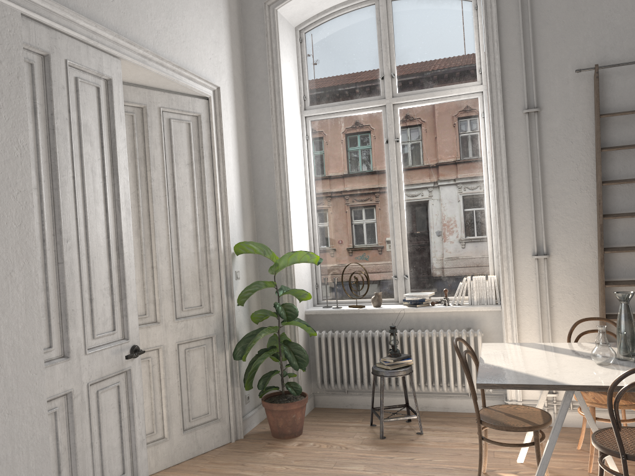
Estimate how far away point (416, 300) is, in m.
5.026
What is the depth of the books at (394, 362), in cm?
455.9
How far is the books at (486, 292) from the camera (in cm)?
486.3
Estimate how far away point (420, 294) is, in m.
5.029
